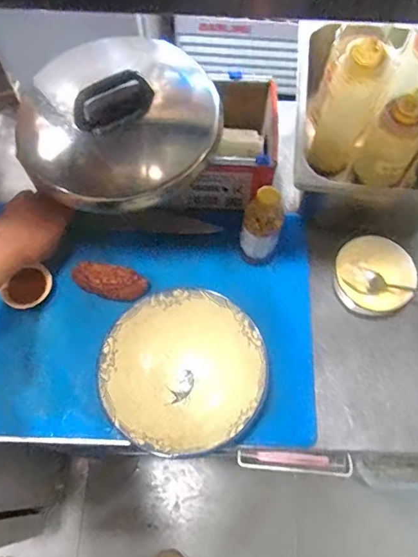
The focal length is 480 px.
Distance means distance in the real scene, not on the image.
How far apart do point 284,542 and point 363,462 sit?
1.244 feet

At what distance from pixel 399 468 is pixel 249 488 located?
0.416 meters

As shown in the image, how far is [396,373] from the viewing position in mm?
677

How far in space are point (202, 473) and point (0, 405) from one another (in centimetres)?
85.4

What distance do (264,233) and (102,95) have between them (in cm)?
27.3

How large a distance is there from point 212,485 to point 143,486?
0.629 feet

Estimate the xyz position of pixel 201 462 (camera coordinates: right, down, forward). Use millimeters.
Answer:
(-21, 515, 1354)

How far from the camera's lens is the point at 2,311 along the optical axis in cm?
66.7

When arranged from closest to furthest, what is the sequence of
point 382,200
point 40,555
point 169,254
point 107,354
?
point 107,354, point 382,200, point 169,254, point 40,555

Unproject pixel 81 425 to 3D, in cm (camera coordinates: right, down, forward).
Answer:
(-16.7, 19.3, 63.6)

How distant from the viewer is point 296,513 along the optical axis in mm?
1377

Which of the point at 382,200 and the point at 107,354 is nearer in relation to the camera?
the point at 107,354

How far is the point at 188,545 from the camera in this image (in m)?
1.301

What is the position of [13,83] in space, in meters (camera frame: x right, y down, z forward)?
(-0.335, -0.334, 0.815)

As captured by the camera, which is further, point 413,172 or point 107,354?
point 413,172

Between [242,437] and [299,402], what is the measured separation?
9.3 centimetres

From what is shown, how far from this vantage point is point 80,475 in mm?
1354

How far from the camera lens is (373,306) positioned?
683 millimetres

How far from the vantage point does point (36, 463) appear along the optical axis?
3.779 ft

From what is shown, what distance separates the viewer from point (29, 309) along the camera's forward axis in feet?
2.206

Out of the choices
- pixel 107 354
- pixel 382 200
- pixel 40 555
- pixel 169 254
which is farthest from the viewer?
pixel 40 555

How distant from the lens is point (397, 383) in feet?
2.200

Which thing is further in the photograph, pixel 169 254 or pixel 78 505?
pixel 78 505
